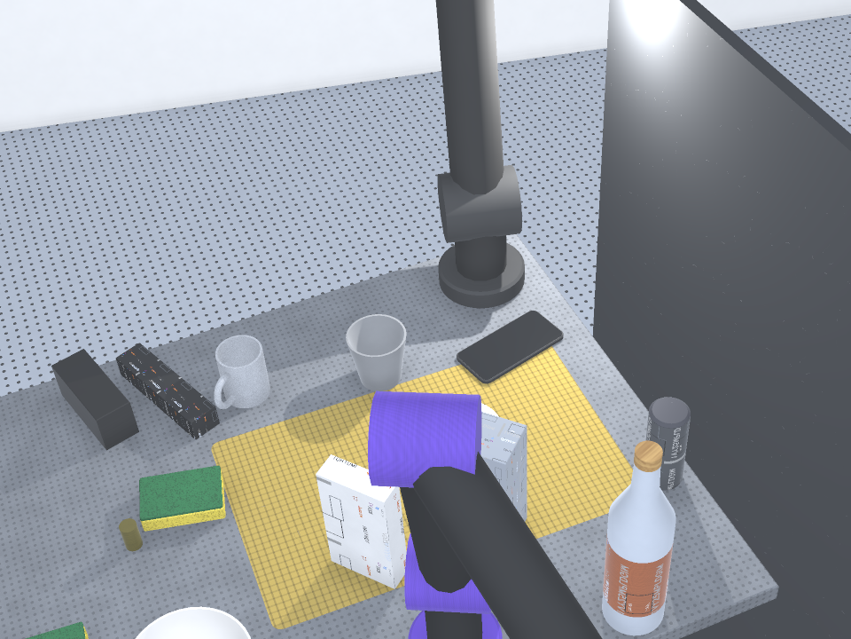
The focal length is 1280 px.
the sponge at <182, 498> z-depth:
172 cm
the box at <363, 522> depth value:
156 cm
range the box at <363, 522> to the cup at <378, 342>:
40 cm
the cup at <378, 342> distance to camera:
189 cm
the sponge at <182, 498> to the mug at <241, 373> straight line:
20 cm
